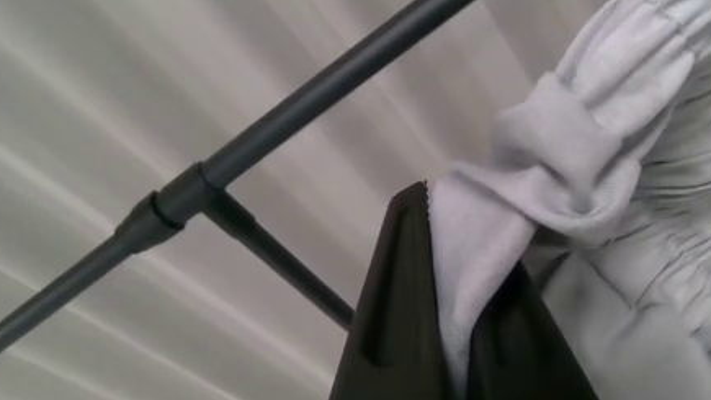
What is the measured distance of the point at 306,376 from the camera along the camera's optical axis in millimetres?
1468

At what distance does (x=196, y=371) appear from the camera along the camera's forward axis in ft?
4.37

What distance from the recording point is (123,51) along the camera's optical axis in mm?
928

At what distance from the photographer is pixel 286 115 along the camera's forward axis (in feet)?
1.25

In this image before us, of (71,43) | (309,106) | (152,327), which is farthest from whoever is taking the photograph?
(152,327)

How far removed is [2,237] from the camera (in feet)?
3.53

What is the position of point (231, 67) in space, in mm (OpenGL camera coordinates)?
(-220, 238, -976)

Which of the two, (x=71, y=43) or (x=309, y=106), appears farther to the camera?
(x=71, y=43)

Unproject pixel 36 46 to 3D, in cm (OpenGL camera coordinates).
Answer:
(-51.6, 25.0, -90.1)

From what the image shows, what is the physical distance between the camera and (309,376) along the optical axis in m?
1.47

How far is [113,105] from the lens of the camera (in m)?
0.97

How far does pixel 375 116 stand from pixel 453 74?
0.18 meters

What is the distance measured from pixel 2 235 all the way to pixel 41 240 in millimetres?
66

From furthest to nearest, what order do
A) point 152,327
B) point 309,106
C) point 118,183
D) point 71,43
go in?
point 152,327 > point 118,183 > point 71,43 > point 309,106

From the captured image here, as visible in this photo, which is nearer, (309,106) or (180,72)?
(309,106)

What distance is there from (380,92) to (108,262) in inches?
27.90

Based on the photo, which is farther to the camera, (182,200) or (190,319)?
(190,319)

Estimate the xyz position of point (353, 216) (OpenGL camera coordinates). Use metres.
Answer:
(0.001, -0.037, -1.198)

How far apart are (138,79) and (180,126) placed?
11.1 centimetres

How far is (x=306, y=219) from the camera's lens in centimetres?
118.4

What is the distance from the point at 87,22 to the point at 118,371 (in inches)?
32.75

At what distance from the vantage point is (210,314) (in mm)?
1296

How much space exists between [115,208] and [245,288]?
339 mm
